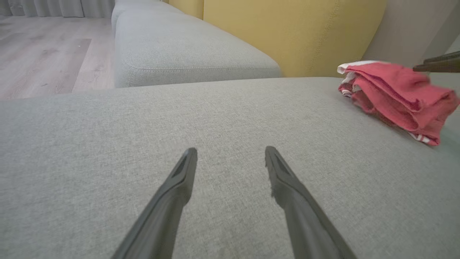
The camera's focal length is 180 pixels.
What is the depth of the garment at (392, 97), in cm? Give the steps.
Real span ≈ 9.1 cm
Opposite edges: (381, 120), (407, 68)
Span in pixels = √((407 − 381)² + (120 − 68)²) = 58 px
Depth = focal length × real span ÷ span in pixels = 180 × 9.1 ÷ 58 = 28.2 cm
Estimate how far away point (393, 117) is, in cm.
26.9
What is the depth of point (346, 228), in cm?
13.8
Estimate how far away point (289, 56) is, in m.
0.684
